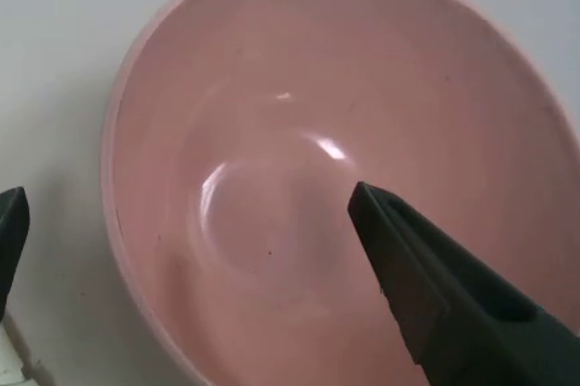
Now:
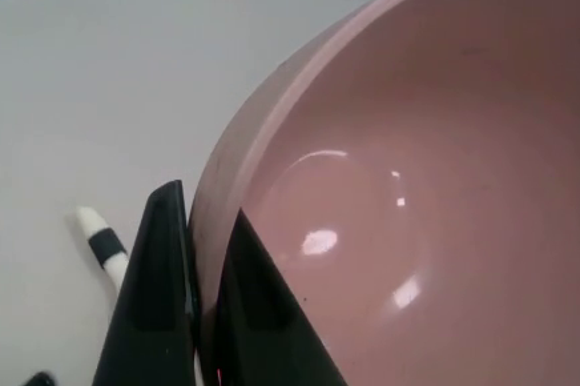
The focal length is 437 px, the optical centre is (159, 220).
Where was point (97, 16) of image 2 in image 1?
out of view
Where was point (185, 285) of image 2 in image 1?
on the gripper
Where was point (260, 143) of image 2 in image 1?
moved
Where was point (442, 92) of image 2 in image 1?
out of view
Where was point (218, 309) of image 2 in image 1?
on the gripper
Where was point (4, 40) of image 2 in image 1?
out of view
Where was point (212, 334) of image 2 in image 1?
on the gripper
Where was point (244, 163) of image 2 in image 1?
moved
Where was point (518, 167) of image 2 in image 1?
out of view
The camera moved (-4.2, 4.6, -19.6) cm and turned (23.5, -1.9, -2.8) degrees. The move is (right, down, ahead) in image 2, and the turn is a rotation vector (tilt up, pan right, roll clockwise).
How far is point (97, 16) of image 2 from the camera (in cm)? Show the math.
Match in image 1: out of view, so can't triangulate
Depth by eye: about 56.7 cm
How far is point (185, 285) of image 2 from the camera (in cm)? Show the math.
Match in image 1: it moves with the camera, so can't triangulate
Depth by eye: about 8.4 cm
